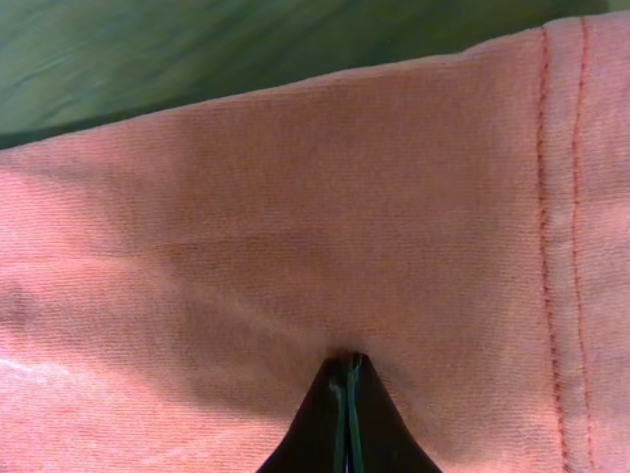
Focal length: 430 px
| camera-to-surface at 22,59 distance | 0.10 meters |
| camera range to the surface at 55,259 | 0.10 meters |
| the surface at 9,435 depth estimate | 0.11 meters |
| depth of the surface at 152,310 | 0.10 meters |
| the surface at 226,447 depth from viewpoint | 0.10 meters |
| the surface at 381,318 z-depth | 0.09 meters |
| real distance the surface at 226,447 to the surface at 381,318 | 0.05 meters |
